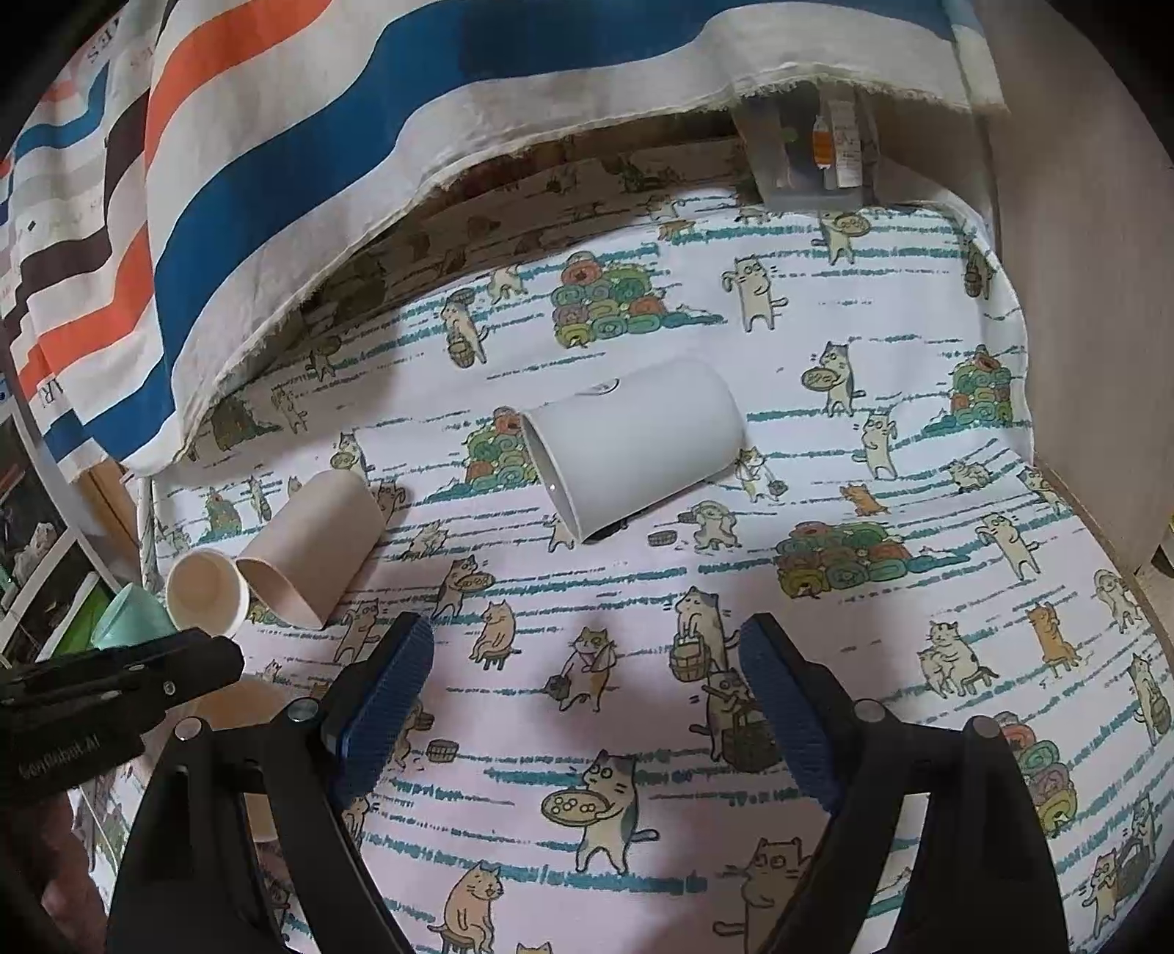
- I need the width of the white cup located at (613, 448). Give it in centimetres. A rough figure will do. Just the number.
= 7
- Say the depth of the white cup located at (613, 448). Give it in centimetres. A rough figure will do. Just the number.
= 23
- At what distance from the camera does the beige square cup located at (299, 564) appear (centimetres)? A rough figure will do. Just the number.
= 24
